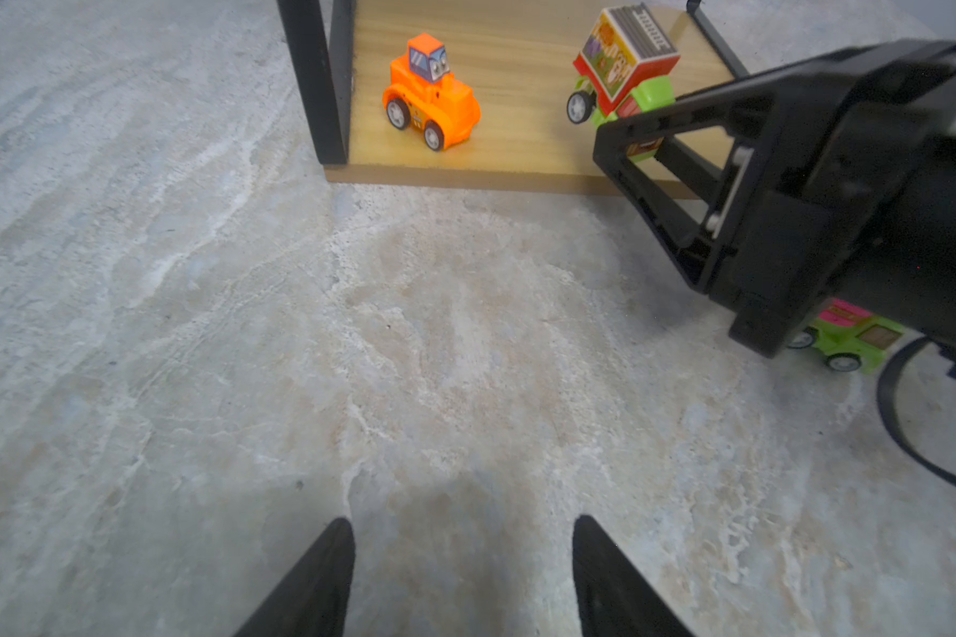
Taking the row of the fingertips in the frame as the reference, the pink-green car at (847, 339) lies above it.
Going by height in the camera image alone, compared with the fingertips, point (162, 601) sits lower.
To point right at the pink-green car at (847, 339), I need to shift 16.5 centimeters right and 1.5 centimeters up.
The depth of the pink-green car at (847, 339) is 15.3 centimeters.
